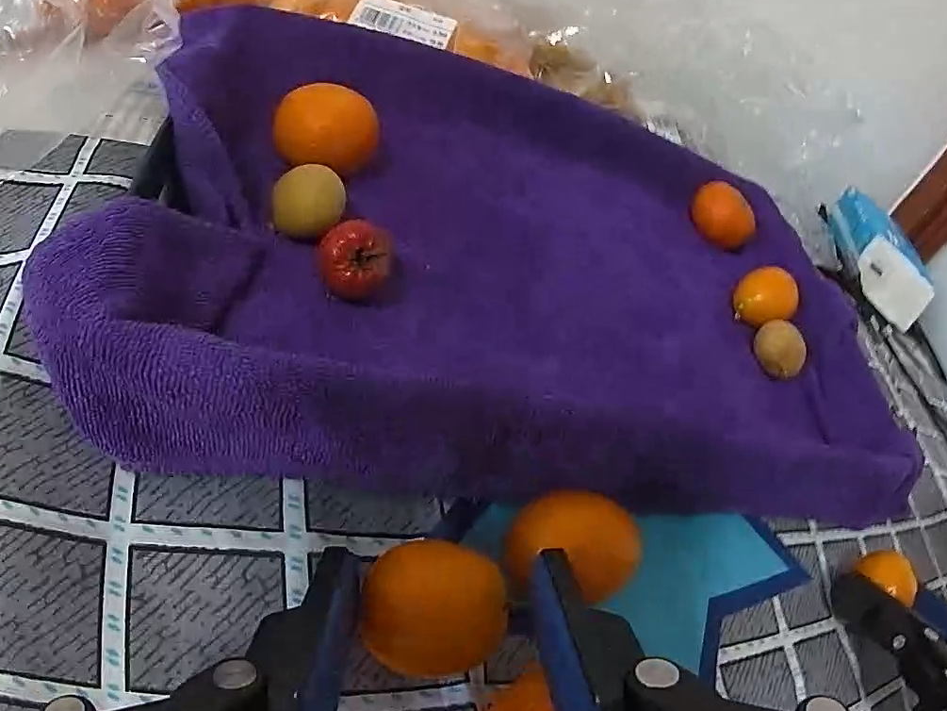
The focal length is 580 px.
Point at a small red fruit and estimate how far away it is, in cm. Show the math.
Position in the image: (355, 254)
Edges: (355, 220), (355, 301)
Span in pixels = 301 - 220 = 81 px
Physical span ~ 2.4 cm
Depth = focal length * physical span / span in pixels = 580 * 2.4 / 81 = 17.2 cm
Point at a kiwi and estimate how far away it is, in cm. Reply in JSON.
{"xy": [779, 347], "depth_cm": 23.3}
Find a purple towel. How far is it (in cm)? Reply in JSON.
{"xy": [548, 338], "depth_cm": 19.6}
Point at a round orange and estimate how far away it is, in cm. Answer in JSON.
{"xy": [433, 598], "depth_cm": 11.2}
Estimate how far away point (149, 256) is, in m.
0.12
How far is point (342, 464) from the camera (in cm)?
13.2
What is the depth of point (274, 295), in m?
0.16
